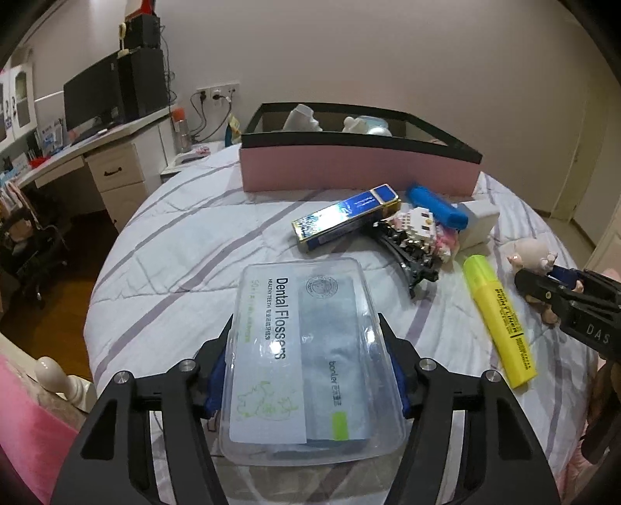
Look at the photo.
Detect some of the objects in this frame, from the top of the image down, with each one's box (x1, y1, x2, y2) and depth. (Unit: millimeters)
- pink black storage box: [240, 102, 482, 196], 206 mm
- white desk: [160, 141, 225, 178], 986 mm
- blue gold lipstick box: [292, 185, 401, 251], 158 mm
- white small box: [457, 200, 500, 250], 149 mm

